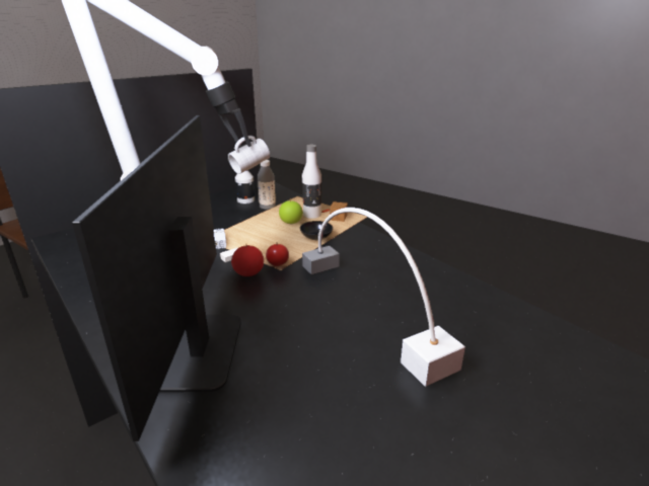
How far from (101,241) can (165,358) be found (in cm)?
28.7

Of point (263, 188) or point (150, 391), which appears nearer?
point (150, 391)

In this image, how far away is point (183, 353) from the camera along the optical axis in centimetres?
87.7

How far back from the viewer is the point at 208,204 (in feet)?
3.35

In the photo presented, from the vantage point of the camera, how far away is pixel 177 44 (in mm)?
1157

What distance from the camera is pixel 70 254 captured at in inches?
49.30

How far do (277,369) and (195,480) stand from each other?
0.25 metres

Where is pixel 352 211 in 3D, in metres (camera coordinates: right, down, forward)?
(0.057, -0.066, 0.930)

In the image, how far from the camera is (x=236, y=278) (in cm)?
114.0

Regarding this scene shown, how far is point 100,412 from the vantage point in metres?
1.82

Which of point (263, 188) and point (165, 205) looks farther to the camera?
point (263, 188)

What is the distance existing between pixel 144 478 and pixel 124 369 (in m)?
1.29

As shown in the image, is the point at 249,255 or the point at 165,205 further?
the point at 249,255

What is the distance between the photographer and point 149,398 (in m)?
0.67

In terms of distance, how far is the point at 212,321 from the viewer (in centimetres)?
96.8

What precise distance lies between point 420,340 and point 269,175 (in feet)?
2.78

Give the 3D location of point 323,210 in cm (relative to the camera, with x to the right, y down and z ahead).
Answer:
(-0.2, -11.1, 153.1)
